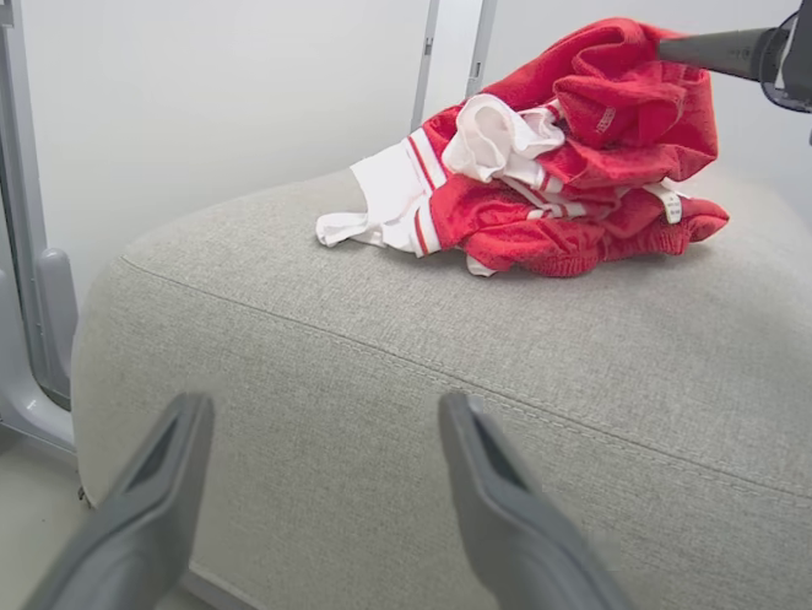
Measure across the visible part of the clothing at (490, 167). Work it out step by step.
True span ~ 22.8 cm
Edge pixels: (365, 194), (714, 121)
Apparent span = sqrt((714 - 365)**2 + (194 - 121)**2) = 357 px
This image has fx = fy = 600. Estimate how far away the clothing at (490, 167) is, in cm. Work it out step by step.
Depth = focal length * true span / apparent span = 600 * 22.8 / 357 = 38.3 cm
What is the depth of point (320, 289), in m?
0.373
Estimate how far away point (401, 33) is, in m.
1.266
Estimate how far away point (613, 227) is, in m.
0.373
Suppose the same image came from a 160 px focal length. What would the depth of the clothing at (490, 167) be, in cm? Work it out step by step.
Depth = focal length * true span / apparent span = 160 * 22.8 / 357 = 10.2 cm
